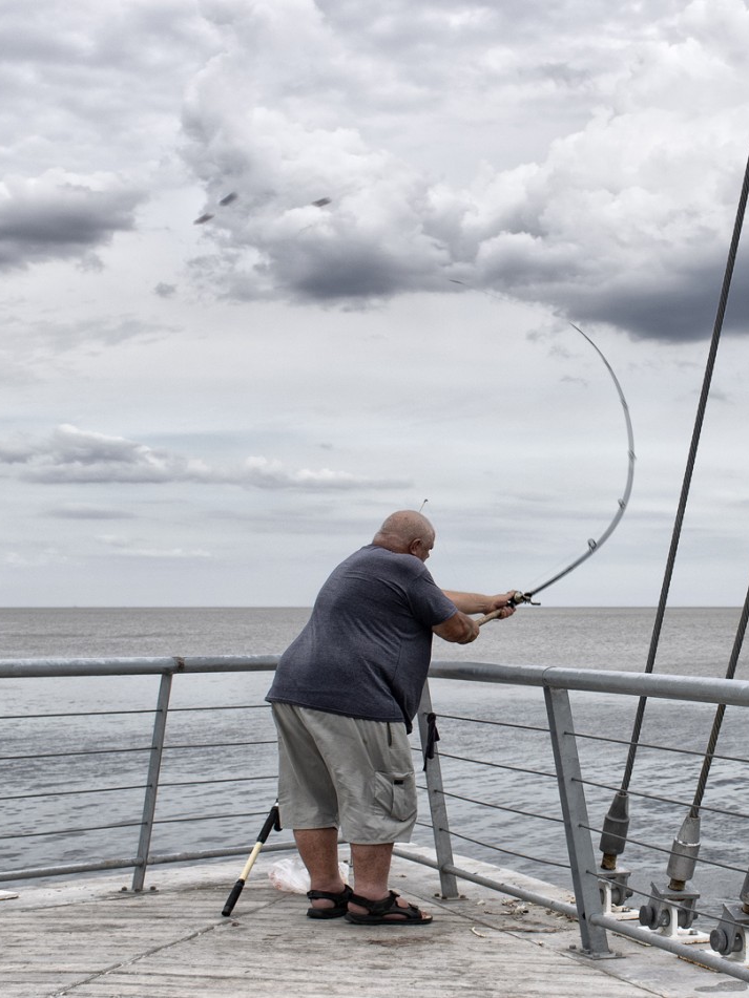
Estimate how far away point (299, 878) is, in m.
5.41
